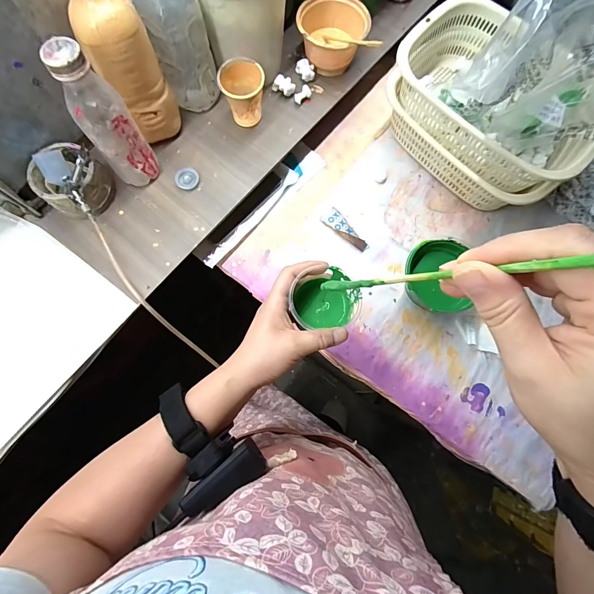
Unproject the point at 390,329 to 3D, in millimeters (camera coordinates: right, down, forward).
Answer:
(146, 51, 512)

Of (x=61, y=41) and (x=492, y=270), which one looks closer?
(x=492, y=270)

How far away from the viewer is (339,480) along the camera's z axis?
0.296 metres

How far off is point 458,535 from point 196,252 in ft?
3.970

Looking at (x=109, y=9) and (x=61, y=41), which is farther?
(x=109, y=9)

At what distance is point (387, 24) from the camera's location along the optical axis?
23.87 inches

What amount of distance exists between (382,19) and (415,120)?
262mm

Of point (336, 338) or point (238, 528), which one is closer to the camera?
point (238, 528)

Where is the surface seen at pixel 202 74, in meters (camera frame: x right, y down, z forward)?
(-0.140, -0.330, 0.483)

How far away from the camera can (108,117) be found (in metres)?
0.384

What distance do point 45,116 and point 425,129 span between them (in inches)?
21.28

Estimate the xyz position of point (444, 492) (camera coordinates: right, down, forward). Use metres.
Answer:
(0.494, 0.654, 1.096)

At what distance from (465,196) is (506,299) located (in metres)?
0.495

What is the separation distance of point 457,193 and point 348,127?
23.1 centimetres

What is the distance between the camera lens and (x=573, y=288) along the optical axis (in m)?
0.116

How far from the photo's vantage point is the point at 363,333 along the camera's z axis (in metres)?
0.509

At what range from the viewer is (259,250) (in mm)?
538

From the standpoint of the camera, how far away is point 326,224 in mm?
551

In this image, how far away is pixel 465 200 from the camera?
55.6cm

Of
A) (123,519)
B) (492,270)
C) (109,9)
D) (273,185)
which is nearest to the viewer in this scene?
(492,270)

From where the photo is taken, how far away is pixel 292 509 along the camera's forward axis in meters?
0.202

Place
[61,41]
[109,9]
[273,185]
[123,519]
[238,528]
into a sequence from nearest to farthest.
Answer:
1. [238,528]
2. [123,519]
3. [61,41]
4. [109,9]
5. [273,185]

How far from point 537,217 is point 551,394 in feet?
1.899
